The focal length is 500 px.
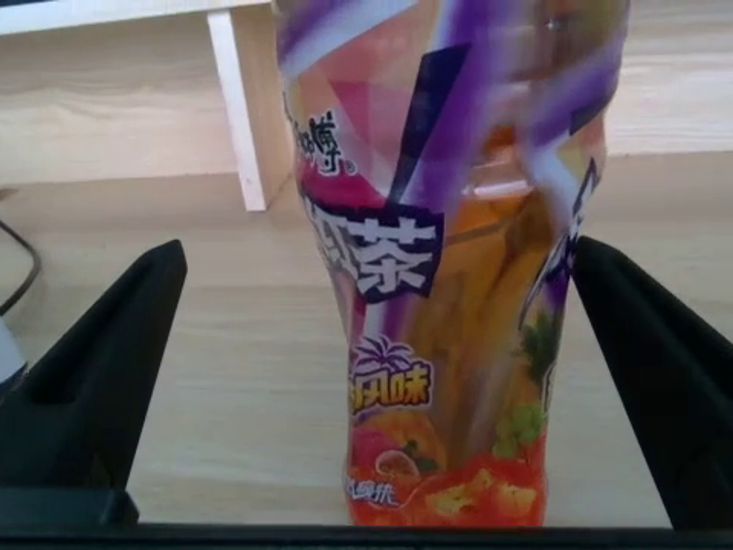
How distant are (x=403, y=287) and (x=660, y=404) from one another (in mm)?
49

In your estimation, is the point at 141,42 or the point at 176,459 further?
the point at 141,42

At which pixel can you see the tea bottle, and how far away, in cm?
(446, 277), 9.5 cm

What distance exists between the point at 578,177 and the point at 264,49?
38.7 centimetres

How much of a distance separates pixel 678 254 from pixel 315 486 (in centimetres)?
25.6

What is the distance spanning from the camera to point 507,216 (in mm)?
88

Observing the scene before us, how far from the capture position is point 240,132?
1.305 ft

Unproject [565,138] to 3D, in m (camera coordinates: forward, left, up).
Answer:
(0.082, -0.032, 0.022)

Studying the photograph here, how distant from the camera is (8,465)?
0.205ft

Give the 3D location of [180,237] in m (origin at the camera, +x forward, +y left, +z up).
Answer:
(0.392, 0.146, 0.030)

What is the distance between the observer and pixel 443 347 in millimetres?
106

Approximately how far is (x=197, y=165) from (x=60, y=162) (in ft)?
0.547

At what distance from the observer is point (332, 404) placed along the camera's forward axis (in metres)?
0.222

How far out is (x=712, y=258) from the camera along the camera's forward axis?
29.9cm

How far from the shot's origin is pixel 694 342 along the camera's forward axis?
8.9 cm

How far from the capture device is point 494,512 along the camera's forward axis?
0.442 ft

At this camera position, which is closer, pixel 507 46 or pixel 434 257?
pixel 507 46

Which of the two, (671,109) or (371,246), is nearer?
(371,246)
